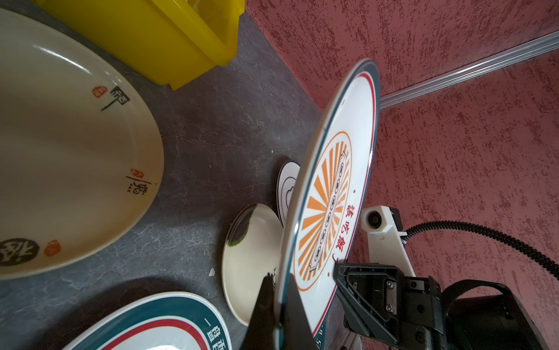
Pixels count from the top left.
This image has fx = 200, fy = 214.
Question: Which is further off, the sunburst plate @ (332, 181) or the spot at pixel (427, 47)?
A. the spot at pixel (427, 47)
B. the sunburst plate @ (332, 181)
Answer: A.

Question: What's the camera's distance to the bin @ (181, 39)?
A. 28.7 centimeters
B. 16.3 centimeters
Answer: B.

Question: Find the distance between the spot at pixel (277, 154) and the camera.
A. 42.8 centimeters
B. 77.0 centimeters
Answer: A.

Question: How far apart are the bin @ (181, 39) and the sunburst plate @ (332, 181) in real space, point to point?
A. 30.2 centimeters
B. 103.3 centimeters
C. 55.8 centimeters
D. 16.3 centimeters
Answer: D.

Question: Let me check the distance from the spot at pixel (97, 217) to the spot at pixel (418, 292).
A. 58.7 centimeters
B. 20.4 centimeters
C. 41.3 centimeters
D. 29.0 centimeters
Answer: D.

